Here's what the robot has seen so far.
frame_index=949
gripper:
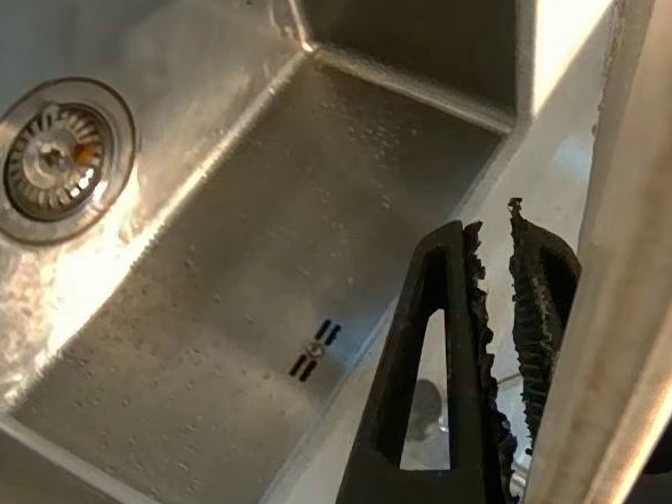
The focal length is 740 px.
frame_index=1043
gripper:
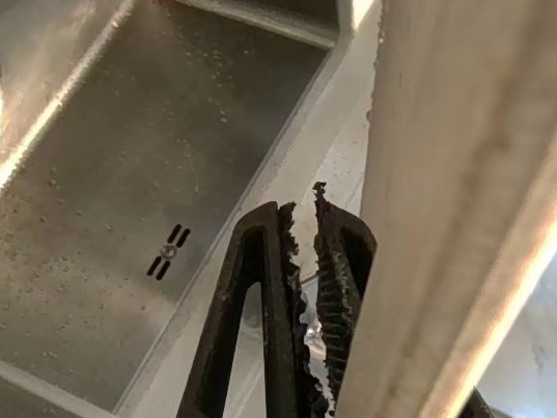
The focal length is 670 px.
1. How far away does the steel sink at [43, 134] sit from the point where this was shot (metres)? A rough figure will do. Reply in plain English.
Approximately 0.59 metres.
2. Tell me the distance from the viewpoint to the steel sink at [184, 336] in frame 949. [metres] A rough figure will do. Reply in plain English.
Roughly 0.56 metres.
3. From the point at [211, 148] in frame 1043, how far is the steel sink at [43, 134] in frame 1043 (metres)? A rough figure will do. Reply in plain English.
About 0.15 metres apart.
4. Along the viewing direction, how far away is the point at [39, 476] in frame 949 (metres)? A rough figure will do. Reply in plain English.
Close to 0.53 metres.
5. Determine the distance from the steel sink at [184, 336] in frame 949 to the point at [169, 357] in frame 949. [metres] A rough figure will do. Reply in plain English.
Best guess: 0.02 metres.
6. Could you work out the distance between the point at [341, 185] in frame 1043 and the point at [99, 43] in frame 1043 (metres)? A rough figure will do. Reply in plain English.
Close to 0.26 metres.
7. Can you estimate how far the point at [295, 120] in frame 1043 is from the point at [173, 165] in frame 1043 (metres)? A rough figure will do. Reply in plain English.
Approximately 0.11 metres.
